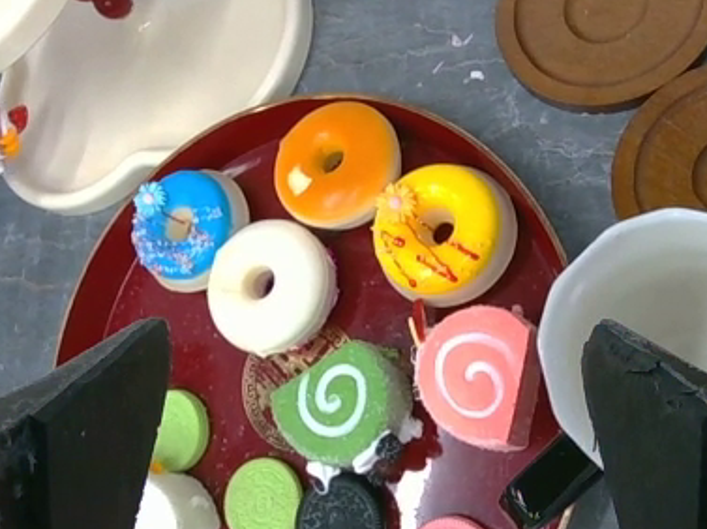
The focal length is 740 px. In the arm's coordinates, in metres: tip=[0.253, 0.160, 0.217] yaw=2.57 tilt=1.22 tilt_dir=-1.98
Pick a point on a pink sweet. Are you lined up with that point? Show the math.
Pink sweet: at (475, 361)
Going straight down, the gripper lands at: (556, 413)
Gap right in the image ≈ -0.027 m
Gap up in the image ≈ 0.021 m
Image right, in the arm's axes = (cos(yaw), sin(yaw)) = (cos(2.57), sin(2.57)) = (-0.841, 0.541)
Image up, in the arm's axes = (-sin(yaw), cos(yaw)) = (-0.541, -0.841)
Move = gap right × image right + gap up × image up = -0.027 × (-0.841, 0.541) + 0.021 × (-0.541, -0.841) = (0.011, -0.032) m
New position = tip + move = (0.253, 0.160) + (0.011, -0.032) = (0.264, 0.128) m
Distance to move = √(0.011² + (-0.032)²) = 0.034 m
Lined up (within 0.02 m)? 0.034 ≥ 0.02, so no
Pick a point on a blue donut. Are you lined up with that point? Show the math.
Blue donut: at (175, 259)
Going straight down, the gripper lands at: (556, 413)
Gap right in the image ≈ -0.190 m
Gap up in the image ≈ 0.087 m
Image right, in the arm's axes = (cos(yaw), sin(yaw)) = (cos(2.57), sin(2.57)) = (-0.841, 0.541)
Image up, in the arm's axes = (-sin(yaw), cos(yaw)) = (-0.541, -0.841)
Move = gap right × image right + gap up × image up = -0.190 × (-0.841, 0.541) + 0.087 × (-0.541, -0.841) = (0.113, -0.176) m
New position = tip + move = (0.253, 0.160) + (0.113, -0.176) = (0.366, -0.016) m
Distance to move = √(0.113² + (-0.176)²) = 0.209 m
Lined up (within 0.02 m)? 0.209 ≥ 0.02, so no
